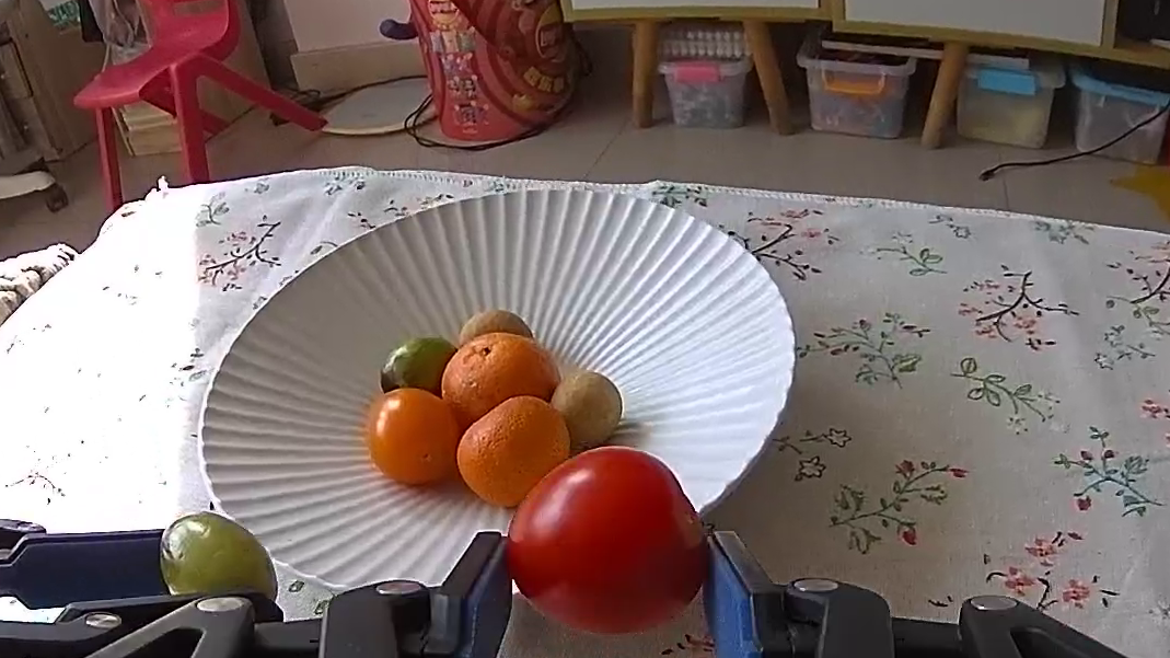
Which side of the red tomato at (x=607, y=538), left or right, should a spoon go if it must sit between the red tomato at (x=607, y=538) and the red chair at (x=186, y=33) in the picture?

Left.

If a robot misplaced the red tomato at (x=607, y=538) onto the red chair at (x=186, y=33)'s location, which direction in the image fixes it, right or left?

Right.

